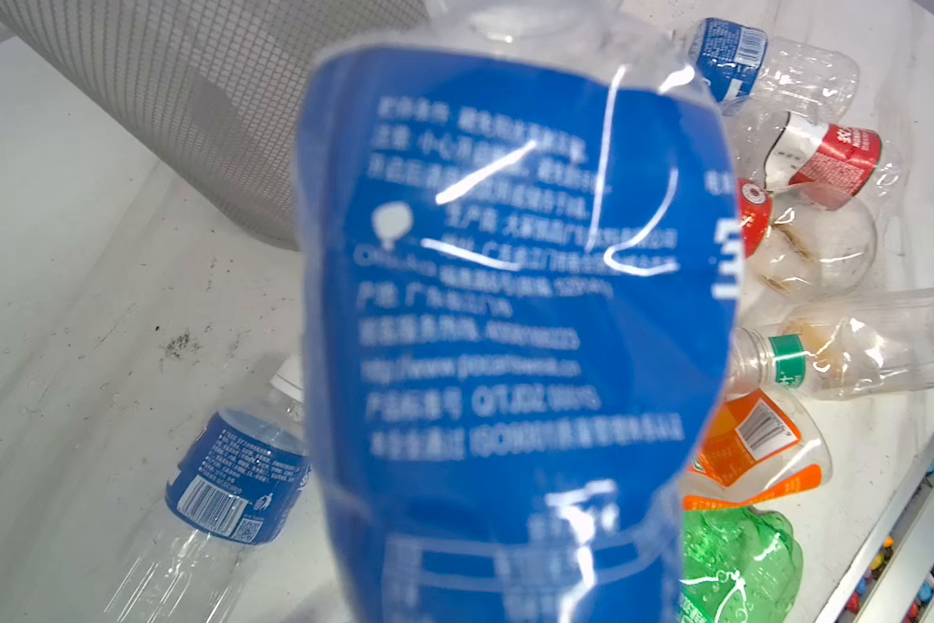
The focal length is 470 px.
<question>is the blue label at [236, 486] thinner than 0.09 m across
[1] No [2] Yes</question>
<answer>[2]</answer>
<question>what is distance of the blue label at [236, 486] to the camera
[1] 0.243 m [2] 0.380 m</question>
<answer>[1]</answer>
